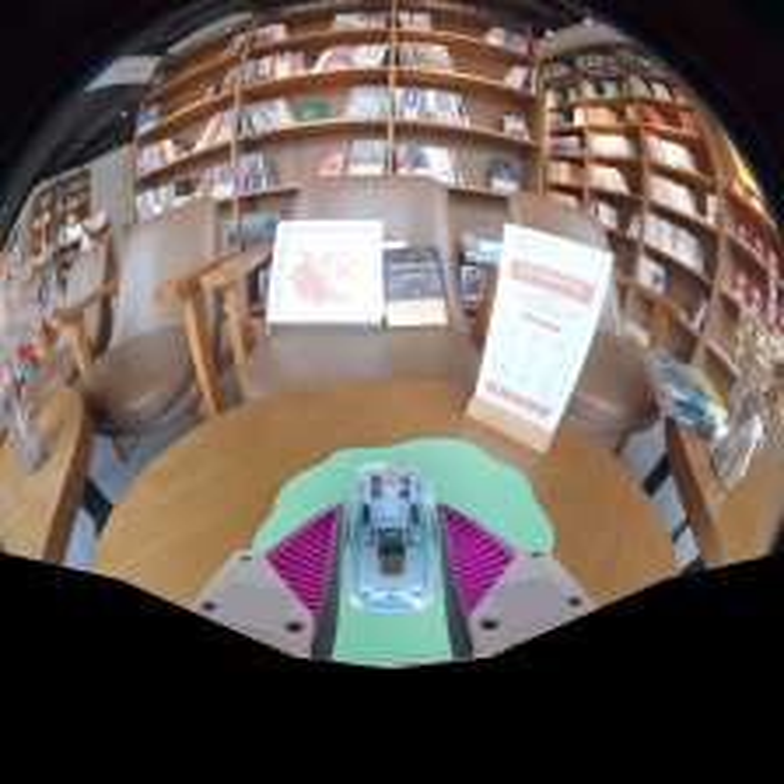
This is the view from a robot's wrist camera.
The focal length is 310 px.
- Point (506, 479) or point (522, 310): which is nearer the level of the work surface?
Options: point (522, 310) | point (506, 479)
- point (506, 479)
